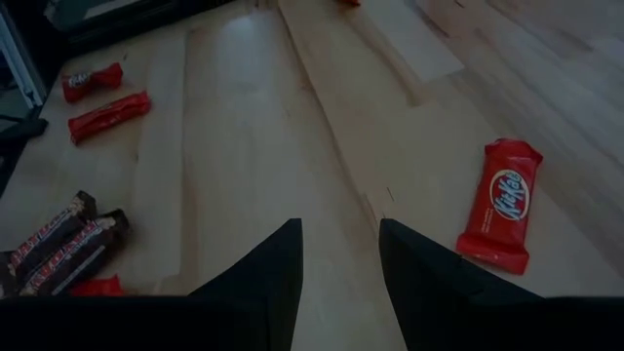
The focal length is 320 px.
> The dark brown candy bar at (33, 253): offset from the fingertips, in the hand frame (m)?
Left: 0.227 m, down: 0.083 m and forward: 0.109 m.
> Which way, up or down in the wrist camera picture, should the jaws move so they point straight at the red candy bar wrapper at (490, 242)?
Down.
> Still short of the red candy bar wrapper at (490, 242) after the jaws advance 0.03 m straight ahead?
Yes.
> How much do the fingers need to go left or right to get in line with the red candy bar wrapper at (490, 242) (m)?
Right: 0.091 m.
